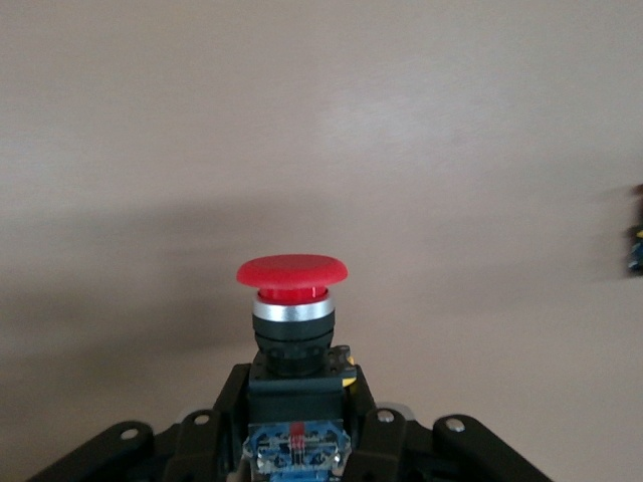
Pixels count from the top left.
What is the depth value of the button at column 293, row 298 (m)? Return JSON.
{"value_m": 0.128}
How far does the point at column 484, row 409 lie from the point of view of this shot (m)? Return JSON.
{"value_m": 0.348}
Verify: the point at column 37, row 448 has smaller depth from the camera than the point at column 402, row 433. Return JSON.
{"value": false}
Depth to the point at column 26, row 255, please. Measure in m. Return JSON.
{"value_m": 0.295}
